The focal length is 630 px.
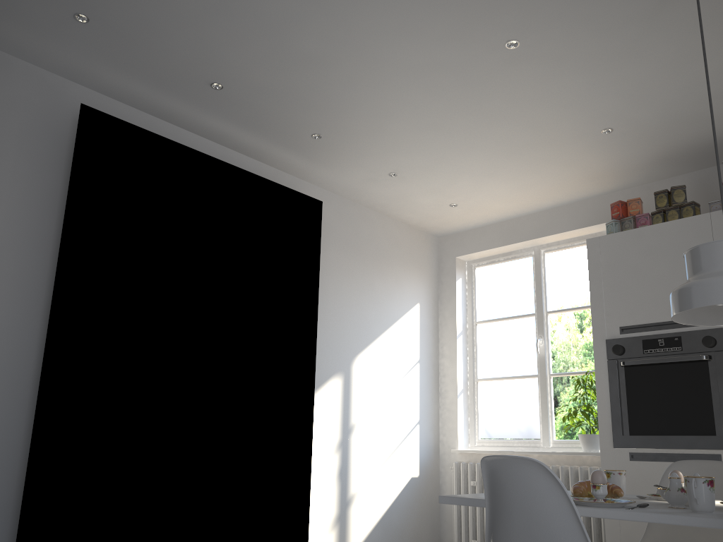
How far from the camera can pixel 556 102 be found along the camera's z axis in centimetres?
323

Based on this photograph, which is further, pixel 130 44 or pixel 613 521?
pixel 613 521

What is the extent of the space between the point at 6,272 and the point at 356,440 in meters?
2.38

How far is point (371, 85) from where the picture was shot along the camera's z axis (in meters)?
3.11

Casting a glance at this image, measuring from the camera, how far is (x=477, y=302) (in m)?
5.13

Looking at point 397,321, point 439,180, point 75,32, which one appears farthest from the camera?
point 397,321

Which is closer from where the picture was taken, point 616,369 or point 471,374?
point 616,369

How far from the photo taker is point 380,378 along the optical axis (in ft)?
14.8

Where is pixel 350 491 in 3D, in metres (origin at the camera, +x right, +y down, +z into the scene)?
(-0.07, 1.29, 4.12)

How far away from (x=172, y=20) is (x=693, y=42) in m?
2.26

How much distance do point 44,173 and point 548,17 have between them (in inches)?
94.1

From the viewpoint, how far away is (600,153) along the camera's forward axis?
3755 millimetres

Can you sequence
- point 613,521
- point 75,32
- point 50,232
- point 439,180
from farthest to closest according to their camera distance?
point 439,180 → point 613,521 → point 50,232 → point 75,32

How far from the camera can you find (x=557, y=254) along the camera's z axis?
12.2m

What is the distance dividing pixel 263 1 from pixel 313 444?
255 cm

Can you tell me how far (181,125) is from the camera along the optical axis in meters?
3.56

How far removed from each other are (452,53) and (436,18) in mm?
256

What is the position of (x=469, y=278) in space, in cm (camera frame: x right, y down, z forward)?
(90, -14, 519)

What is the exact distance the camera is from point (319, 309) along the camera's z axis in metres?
4.16

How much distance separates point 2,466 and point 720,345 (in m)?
3.44

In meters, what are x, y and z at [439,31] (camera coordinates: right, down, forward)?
(0.34, -1.14, 2.70)

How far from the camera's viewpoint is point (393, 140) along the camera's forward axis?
12.0ft

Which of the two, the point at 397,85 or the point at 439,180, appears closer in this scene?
the point at 397,85
